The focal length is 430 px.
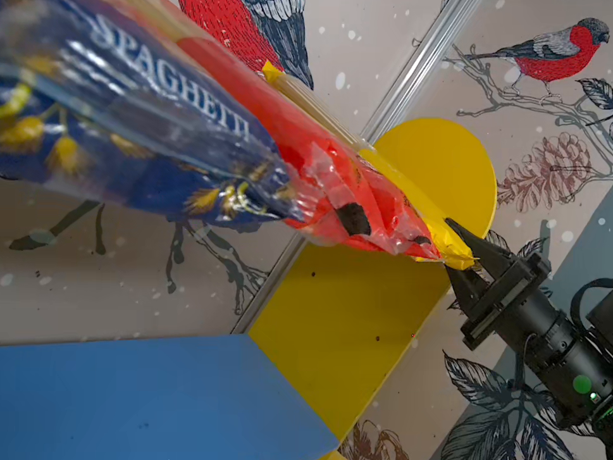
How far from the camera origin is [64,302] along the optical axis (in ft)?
2.175

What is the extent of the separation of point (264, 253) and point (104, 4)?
0.770m

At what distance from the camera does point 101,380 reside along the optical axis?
44.6 centimetres

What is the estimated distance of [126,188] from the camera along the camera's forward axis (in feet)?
0.330

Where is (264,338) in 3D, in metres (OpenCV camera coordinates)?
(-0.052, 0.145, 0.643)

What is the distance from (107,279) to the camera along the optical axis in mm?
685

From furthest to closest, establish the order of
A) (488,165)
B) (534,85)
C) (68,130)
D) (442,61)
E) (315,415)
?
1. (442,61)
2. (534,85)
3. (315,415)
4. (488,165)
5. (68,130)

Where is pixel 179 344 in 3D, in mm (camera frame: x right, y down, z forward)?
(-138, 125, 553)

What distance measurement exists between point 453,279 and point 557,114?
0.442 metres

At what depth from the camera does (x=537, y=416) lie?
594 mm

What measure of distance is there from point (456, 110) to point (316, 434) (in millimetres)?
558

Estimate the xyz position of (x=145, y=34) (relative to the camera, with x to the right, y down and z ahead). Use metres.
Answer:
(-0.030, -0.037, 0.098)

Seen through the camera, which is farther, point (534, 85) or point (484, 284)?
point (534, 85)

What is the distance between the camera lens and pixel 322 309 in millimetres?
594

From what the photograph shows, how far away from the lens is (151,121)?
94mm

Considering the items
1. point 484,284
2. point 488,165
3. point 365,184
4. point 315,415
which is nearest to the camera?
point 365,184

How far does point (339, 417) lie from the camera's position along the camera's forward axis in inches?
21.94

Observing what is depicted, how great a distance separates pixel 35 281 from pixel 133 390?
24.6 cm

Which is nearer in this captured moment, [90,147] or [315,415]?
[90,147]

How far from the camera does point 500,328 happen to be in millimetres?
355

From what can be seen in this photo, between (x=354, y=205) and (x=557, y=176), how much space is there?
0.607m

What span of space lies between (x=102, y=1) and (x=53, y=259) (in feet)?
1.936

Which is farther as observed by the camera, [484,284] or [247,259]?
[247,259]
